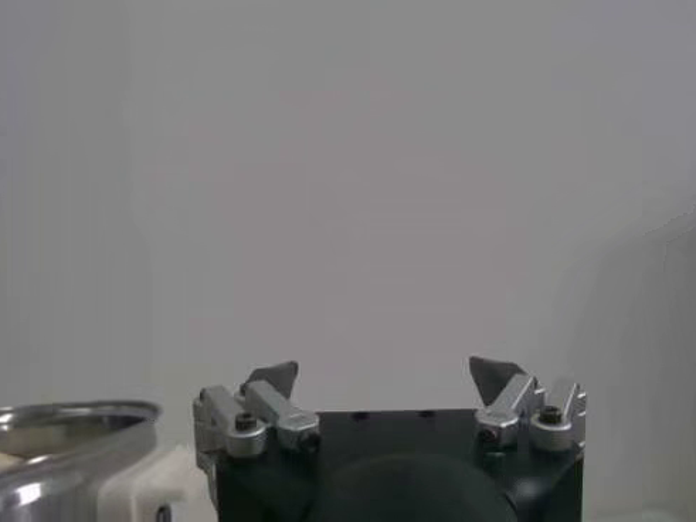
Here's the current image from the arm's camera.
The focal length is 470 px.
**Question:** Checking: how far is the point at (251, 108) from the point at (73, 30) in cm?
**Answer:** 28.2 centimetres

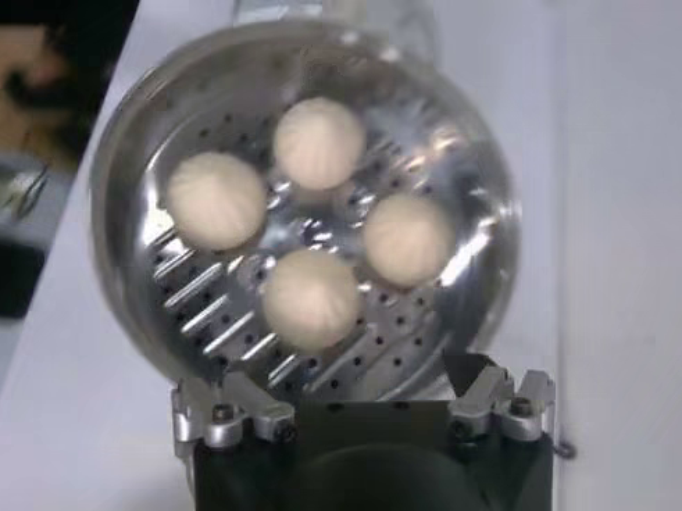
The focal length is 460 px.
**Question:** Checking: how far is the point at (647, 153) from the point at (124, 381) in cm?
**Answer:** 76.7 centimetres

